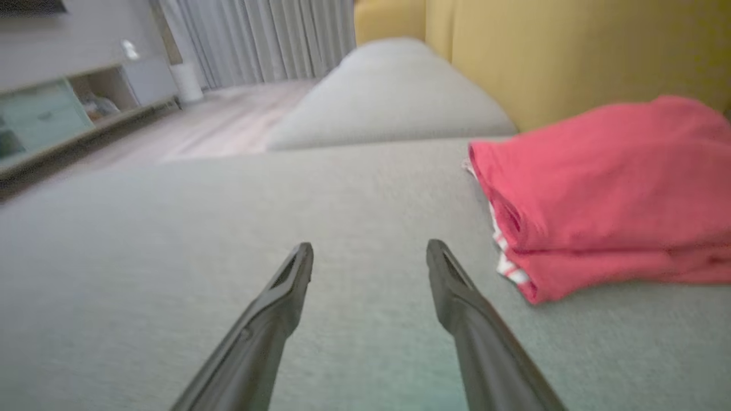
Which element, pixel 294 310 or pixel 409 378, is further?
pixel 409 378

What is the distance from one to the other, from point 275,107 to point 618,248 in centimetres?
258.2

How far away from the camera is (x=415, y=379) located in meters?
0.144

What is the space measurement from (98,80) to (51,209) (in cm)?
268.6

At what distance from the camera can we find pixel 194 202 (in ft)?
0.996

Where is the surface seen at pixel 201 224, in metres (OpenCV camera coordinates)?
(-0.157, -0.003, 0.267)

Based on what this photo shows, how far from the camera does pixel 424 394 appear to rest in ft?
0.458

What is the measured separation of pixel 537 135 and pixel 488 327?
244mm

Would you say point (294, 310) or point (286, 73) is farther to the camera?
point (286, 73)

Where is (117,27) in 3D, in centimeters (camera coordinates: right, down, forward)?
(-216.9, -175.8, 232.0)

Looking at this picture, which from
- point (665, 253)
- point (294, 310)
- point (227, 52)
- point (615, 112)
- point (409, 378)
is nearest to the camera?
point (294, 310)

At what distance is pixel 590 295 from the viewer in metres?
0.168

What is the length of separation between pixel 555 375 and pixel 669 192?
0.148 meters

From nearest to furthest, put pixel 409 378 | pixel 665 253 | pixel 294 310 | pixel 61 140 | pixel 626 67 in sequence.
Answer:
pixel 294 310
pixel 409 378
pixel 665 253
pixel 626 67
pixel 61 140

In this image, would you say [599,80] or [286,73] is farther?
[286,73]

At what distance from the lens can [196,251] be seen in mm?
236

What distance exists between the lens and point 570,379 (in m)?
0.137

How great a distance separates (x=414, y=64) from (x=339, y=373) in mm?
1110

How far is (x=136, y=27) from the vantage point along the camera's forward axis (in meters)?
2.519

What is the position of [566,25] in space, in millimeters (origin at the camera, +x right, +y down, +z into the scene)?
(324, -327, 436)

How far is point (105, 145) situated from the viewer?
2.024m

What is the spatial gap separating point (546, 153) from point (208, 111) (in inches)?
118.65

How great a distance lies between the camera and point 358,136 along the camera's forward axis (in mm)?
569
